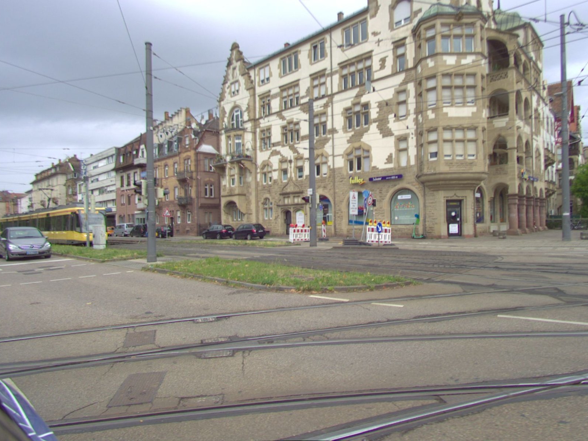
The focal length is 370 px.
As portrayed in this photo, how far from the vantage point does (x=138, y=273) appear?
1212cm

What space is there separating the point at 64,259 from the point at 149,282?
443 inches

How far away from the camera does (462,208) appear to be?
26009 millimetres

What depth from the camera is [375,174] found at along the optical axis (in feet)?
97.3

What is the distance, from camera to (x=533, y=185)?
31042 mm

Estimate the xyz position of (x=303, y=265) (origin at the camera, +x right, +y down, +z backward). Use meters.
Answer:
(0.32, 1.52, -12.75)

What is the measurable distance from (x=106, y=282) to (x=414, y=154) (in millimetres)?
23025

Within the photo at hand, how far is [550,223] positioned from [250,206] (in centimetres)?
3187

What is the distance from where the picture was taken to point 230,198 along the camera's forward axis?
41861mm

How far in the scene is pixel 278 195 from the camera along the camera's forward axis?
3800 centimetres

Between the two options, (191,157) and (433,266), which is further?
(191,157)

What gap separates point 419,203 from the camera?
27.1m

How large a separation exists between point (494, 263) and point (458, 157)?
1509 cm

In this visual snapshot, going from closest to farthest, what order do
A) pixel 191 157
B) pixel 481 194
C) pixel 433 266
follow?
pixel 433 266 < pixel 481 194 < pixel 191 157

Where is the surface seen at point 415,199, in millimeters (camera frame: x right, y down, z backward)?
(9345, -1593, -27925)

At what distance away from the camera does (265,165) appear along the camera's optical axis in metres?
39.6

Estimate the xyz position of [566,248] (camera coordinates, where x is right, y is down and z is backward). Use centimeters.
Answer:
(1237, 126, -1617)

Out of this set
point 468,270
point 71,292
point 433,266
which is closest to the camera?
point 71,292

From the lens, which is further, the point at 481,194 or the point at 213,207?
the point at 213,207

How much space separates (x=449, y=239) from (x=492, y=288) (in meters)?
18.5

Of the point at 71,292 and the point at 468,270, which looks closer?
the point at 71,292

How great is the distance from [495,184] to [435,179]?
6787 millimetres

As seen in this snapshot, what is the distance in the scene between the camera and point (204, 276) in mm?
10020
